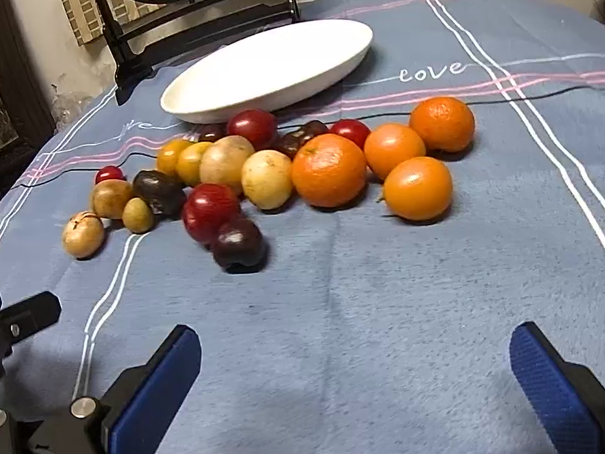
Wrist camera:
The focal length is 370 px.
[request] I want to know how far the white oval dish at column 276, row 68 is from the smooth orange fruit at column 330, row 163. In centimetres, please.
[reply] Roughly 28.2 cm.
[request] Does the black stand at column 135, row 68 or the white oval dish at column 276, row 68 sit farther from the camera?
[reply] The black stand.
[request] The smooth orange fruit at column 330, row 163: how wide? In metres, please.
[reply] Roughly 0.044 m.
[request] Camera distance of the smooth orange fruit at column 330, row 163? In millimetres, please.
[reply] Roughly 214 mm.
